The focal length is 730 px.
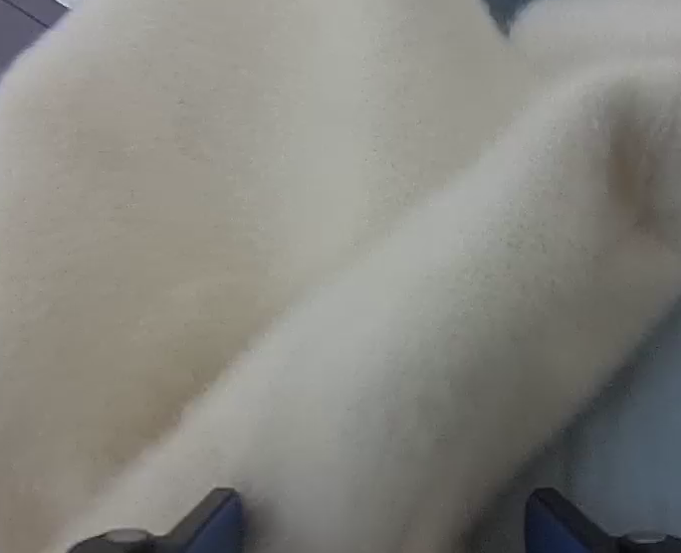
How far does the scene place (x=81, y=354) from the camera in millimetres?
175

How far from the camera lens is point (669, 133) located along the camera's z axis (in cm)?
14.3

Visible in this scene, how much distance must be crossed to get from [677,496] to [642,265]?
0.05 m

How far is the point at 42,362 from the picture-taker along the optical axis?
17.2 centimetres

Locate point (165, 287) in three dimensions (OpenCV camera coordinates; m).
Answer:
(-0.044, 0.002, 0.184)

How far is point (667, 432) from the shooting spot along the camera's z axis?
15.8cm

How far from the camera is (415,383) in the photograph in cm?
13.4

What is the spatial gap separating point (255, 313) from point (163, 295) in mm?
24

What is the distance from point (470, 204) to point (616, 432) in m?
0.07

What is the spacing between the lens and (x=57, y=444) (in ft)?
0.56

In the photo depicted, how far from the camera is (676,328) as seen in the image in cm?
16.6

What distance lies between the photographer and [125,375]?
6.91 inches

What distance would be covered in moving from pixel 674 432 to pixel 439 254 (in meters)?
0.07

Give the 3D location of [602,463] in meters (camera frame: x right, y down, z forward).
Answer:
(0.063, 0.044, 0.167)

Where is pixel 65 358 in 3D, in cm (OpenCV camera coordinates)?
(-6.8, 1.9, 17.4)

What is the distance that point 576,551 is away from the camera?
9.9 cm
